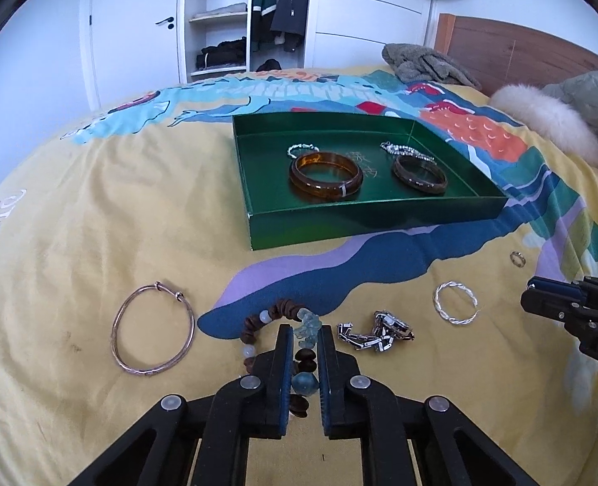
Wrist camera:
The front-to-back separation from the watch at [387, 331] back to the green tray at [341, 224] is 47 millimeters.
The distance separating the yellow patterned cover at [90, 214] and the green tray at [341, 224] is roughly 260 millimeters.
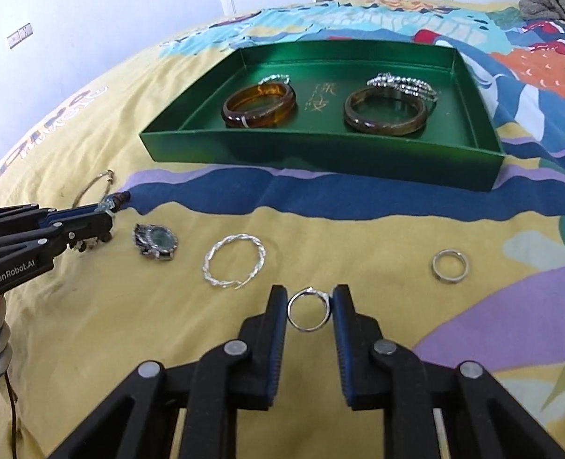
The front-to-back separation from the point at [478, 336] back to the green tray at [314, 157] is 89 millimeters.
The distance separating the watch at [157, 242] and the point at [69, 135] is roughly 435 millimeters.
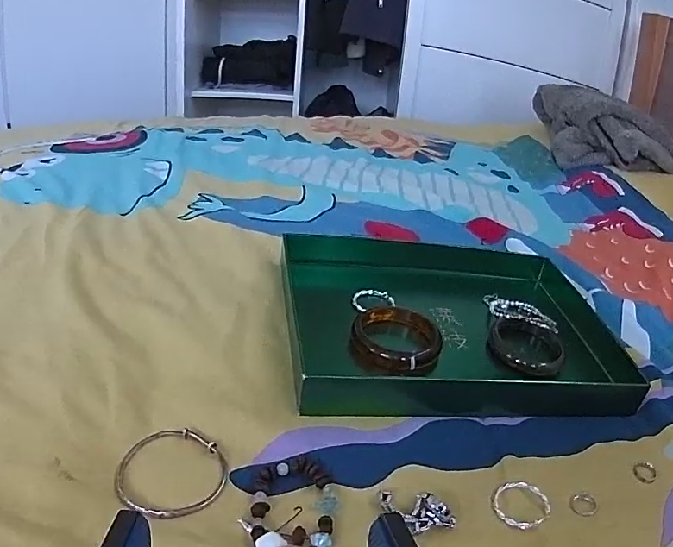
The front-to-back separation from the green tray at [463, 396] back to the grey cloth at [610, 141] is 556 millimeters.
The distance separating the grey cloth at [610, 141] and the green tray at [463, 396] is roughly 795 millimeters.
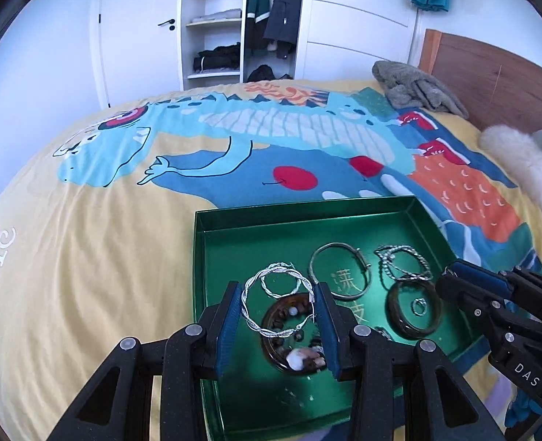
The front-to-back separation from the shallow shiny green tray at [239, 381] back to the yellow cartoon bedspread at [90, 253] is 68 millimeters.
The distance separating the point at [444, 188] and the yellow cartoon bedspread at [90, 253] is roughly 586 millimeters.
